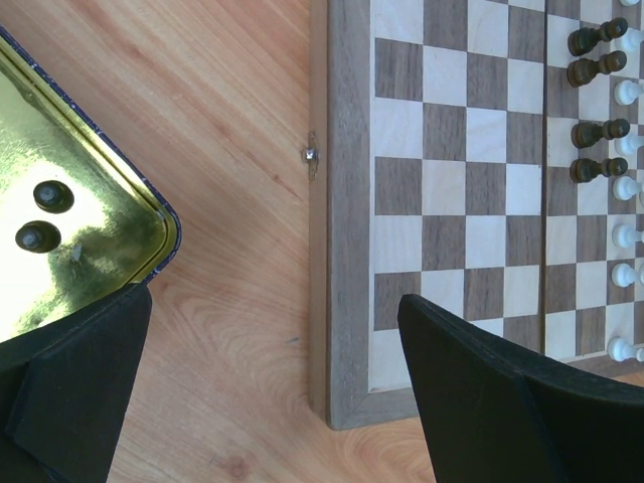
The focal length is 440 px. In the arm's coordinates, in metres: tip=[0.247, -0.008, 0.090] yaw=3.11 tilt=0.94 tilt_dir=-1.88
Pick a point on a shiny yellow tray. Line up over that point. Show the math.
Shiny yellow tray: pixel (1, 136)
Where the gripper would land: (217, 282)
Offset right in the image ≈ -0.099 m
Offset up in the image ≈ 0.064 m
Image right, in the arm's axes = (cos(yaw), sin(yaw)) = (cos(3.11), sin(3.11)) = (-1.000, 0.032)
Image up, in the arm's axes = (-sin(yaw), cos(yaw)) = (-0.032, -1.000)
Move = offset right × image right + offset up × image up = -0.099 × (-1.000, 0.032) + 0.064 × (-0.032, -1.000) = (0.097, -0.067) m
Target = tip + move = (0.247, -0.008) + (0.097, -0.067) = (0.344, -0.075) m
Length of the move = √(0.097² + (-0.067)²) = 0.118 m
Already lined up (within 0.02 m)? 0.118 ≥ 0.02, so no
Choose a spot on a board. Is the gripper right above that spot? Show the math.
Board: pixel (437, 185)
Where the gripper would land: (217, 282)
Offset right in the image ≈ 0.115 m
Offset up in the image ≈ 0.055 m
Image right, in the arm's axes = (cos(yaw), sin(yaw)) = (cos(3.11), sin(3.11)) = (-1.000, 0.032)
Image up, in the arm's axes = (-sin(yaw), cos(yaw)) = (-0.032, -1.000)
Move = offset right × image right + offset up × image up = 0.115 × (-1.000, 0.032) + 0.055 × (-0.032, -1.000) = (-0.117, -0.051) m
Target = tip + move = (0.247, -0.008) + (-0.117, -0.051) = (0.130, -0.059) m
Length of the move = √((-0.117)² + (-0.051)²) = 0.128 m
Lined up (within 0.02 m)? 0.128 ≥ 0.02, so no
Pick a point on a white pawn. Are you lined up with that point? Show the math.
White pawn: pixel (620, 349)
Where the gripper would land: (217, 282)
Offset right in the image ≈ 0.270 m
Offset up in the image ≈ -0.045 m
Image right, in the arm's axes = (cos(yaw), sin(yaw)) = (cos(3.11), sin(3.11)) = (-1.000, 0.032)
Image up, in the arm's axes = (-sin(yaw), cos(yaw)) = (-0.032, -1.000)
Move = offset right × image right + offset up × image up = 0.270 × (-1.000, 0.032) + (-0.045) × (-0.032, -1.000) = (-0.269, 0.054) m
Target = tip + move = (0.247, -0.008) + (-0.269, 0.054) = (-0.022, 0.046) m
Length of the move = √((-0.269)² + 0.054²) = 0.274 m
Lined up (within 0.02 m)? 0.274 ≥ 0.02, so no
